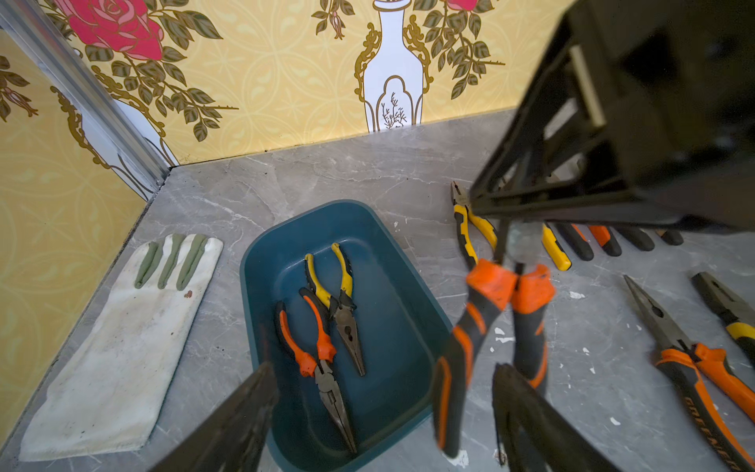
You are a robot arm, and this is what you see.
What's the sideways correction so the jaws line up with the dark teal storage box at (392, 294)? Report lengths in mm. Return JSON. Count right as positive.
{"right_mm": 15}
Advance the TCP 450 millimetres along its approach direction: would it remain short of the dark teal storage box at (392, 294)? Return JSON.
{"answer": false}
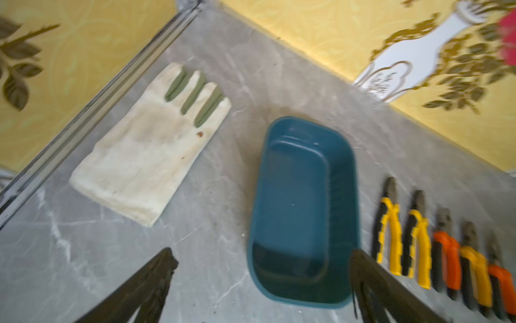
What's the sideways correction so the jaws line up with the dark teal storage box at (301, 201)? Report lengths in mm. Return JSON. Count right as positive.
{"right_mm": 77}
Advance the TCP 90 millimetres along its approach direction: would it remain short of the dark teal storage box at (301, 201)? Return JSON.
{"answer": true}
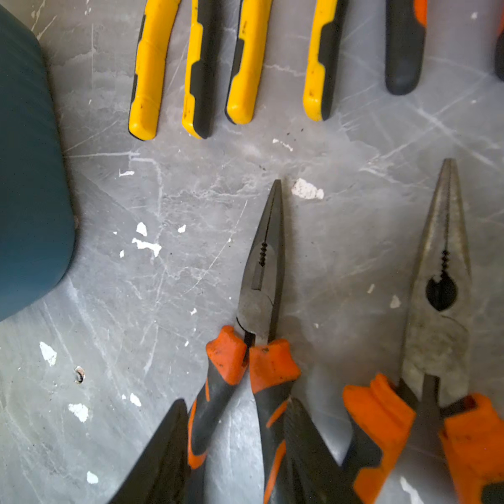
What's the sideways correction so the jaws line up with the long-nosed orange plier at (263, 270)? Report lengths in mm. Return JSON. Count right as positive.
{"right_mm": 14}
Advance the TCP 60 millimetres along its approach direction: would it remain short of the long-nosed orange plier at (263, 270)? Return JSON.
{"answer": false}
